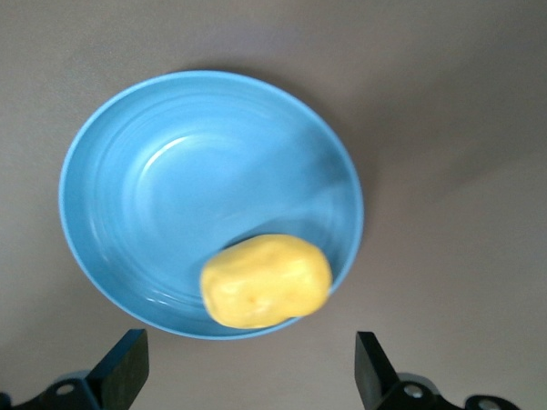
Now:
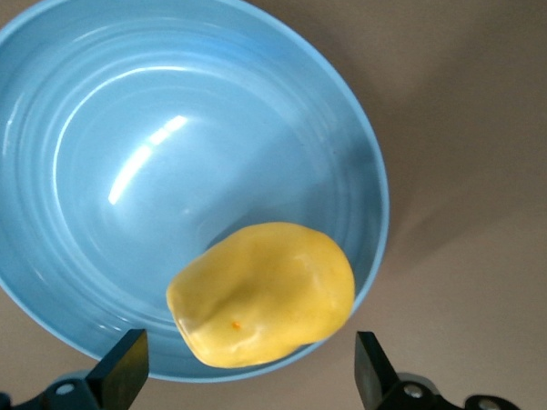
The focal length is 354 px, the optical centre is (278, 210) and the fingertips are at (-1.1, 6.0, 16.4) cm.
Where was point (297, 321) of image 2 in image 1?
[292, 301]
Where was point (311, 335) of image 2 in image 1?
[300, 311]
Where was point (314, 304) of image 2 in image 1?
[306, 291]
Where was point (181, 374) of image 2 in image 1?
[209, 334]
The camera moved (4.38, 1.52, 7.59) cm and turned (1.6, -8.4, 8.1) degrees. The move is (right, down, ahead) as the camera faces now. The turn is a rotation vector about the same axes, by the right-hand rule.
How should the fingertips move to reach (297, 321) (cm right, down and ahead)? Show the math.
In image 1: (292, 301)
Lens distortion: small
With the camera's turn undone = (292, 301) rotated by (-1.6, 8.4, -8.1) degrees = (359, 307)
Shift in x = 359 − 297 = 62 px
Pixels from centre = 359 − 278 = 81 px
Depth = (focal length × move right − pixels from centre × move ahead) ÷ shift = (354 × 4.38 − 81 × 7.59) ÷ 62 = (1550.52 − 614.79) ÷ 62 = 935.73 ÷ 62 = 15.1 cm
Right of the camera = (x − centre x) × depth ÷ focal length = (297 − 278) × 15.1 ÷ 354 = 0.8 cm
Down from the camera = (y − centre y) × depth ÷ focal length = (321 − 210) × 15.1 ÷ 354 = 4.7 cm
Offset = (right, down, depth) − fingertips = (0.8, 4.7, 15.1) − (-1.1, 6.0, 16.4) = (1.9, -1.3, -1.3) cm
Between the fingers? maybe
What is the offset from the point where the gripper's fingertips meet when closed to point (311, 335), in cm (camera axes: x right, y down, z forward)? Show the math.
In image 1: (300, 311)
Lens distortion: small
With the camera's turn undone = (300, 311) rotated by (-1.6, 8.4, -8.1) degrees = (369, 316)
Shift in x = 369 − 311 = 58 px
Pixels from centre = 369 − 278 = 91 px
Depth = (focal length × move right − pixels from centre × move ahead) ÷ shift = (354 × 4.38 − 91 × 7.59) ÷ 58 = (1550.52 − 690.69) ÷ 58 = 859.83 ÷ 58 = 14.8 cm
Right of the camera = (x − centre x) × depth ÷ focal length = (311 − 278) × 14.8 ÷ 354 = 1.4 cm
Down from the camera = (y − centre y) × depth ÷ focal length = (335 − 210) × 14.8 ÷ 354 = 5.2 cm
Offset = (right, down, depth) − fingertips = (1.4, 5.2, 14.8) − (-1.1, 6.0, 16.4) = (2.5, -0.8, -1.6) cm
Between the fingers? maybe
